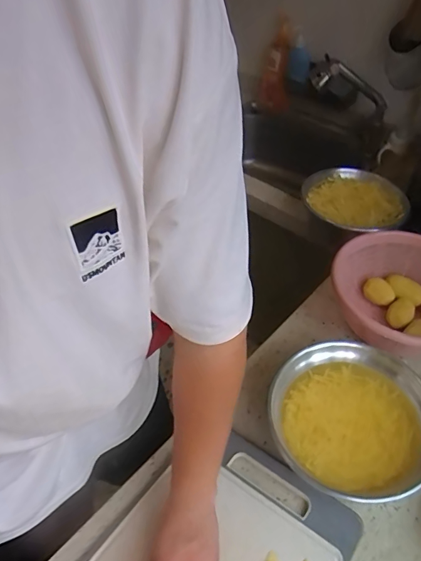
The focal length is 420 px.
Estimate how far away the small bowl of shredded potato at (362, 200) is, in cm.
99.2
